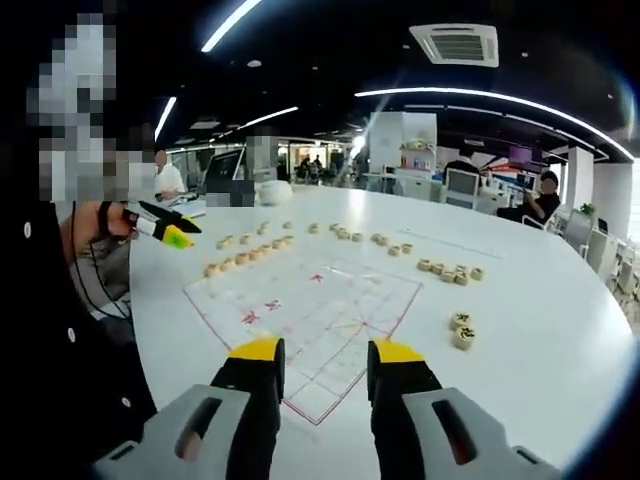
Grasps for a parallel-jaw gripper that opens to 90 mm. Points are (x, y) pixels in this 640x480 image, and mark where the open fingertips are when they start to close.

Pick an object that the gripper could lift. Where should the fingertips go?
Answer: [[444, 330], [478, 332]]

